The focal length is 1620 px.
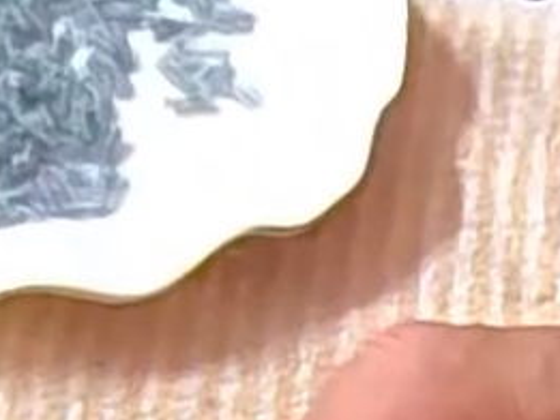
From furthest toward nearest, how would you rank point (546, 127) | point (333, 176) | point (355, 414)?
point (546, 127) > point (333, 176) > point (355, 414)

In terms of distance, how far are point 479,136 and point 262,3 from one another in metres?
0.07

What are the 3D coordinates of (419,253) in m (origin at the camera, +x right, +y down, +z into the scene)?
(0.035, 0.011, 0.402)

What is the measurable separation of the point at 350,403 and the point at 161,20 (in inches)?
8.03

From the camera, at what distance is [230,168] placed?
0.41 meters

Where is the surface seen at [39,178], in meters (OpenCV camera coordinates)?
(-0.060, -0.008, 0.409)

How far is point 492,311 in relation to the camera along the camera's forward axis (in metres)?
0.39

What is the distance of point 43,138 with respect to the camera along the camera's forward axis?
16.37 inches

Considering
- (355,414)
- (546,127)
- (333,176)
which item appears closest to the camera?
(355,414)

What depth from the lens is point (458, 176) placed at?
41.7 cm

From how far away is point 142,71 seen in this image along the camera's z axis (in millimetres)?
443

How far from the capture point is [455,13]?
458 millimetres

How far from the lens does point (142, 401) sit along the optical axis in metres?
0.37

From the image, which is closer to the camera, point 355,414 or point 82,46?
point 355,414

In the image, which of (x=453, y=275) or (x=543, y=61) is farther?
(x=543, y=61)

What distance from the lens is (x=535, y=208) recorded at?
415 mm

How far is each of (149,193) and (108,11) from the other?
0.07 m

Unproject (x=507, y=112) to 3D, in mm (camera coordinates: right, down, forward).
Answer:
(61, -26, 435)

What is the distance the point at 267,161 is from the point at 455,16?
86 millimetres

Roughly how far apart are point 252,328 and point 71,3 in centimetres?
12.2

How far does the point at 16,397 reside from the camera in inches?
14.66

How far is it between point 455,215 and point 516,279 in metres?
0.02

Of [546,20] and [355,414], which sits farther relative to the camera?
[546,20]
